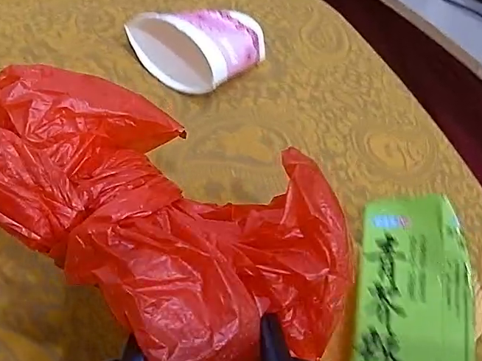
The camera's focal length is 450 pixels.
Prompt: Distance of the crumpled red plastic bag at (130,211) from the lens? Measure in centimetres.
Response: Around 12 cm.

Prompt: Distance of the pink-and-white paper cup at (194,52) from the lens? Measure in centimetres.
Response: Around 29 cm.

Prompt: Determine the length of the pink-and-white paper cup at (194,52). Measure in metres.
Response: Around 0.10 m.

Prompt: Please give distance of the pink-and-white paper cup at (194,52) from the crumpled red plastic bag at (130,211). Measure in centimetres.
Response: Around 20 cm.

